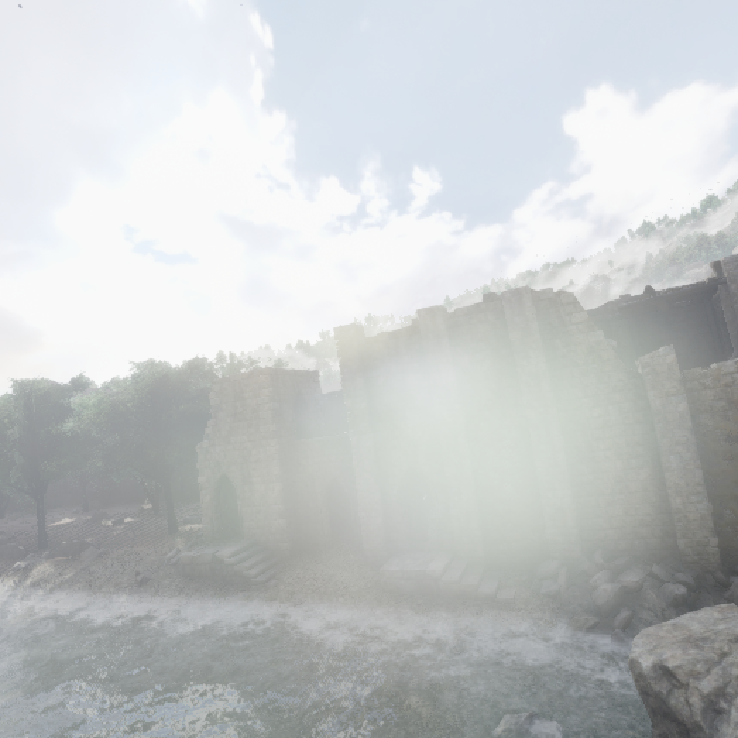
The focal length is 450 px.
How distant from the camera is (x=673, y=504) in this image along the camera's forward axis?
18.0 m

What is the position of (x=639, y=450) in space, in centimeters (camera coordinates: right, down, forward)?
(1157, 349, 1892)

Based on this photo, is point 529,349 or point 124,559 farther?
point 124,559

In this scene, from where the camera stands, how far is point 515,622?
17689 millimetres

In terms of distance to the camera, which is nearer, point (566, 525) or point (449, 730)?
point (449, 730)

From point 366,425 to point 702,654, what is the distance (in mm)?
16010

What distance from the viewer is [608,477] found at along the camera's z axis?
63.7 ft

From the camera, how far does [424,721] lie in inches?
545

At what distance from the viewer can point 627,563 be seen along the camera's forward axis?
1809cm

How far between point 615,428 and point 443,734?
13.2 metres

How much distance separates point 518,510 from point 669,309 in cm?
1606

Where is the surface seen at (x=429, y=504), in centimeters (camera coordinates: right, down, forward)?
(417, 918, 3076)

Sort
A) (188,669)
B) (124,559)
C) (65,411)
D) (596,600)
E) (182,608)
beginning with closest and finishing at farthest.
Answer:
(596,600)
(188,669)
(182,608)
(124,559)
(65,411)

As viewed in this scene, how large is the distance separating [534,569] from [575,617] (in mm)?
3700

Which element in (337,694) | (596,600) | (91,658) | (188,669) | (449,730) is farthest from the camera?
(91,658)

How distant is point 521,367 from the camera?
2069cm

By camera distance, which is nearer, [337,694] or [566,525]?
[337,694]

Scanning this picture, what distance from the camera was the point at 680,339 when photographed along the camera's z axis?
2617 centimetres

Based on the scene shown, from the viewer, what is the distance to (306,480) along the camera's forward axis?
26.9 metres

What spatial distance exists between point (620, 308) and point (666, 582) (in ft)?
44.0

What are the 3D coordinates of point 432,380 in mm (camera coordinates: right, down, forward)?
(3221, 568, 22530)

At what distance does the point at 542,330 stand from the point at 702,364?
1247 cm

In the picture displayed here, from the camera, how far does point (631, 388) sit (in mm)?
19118
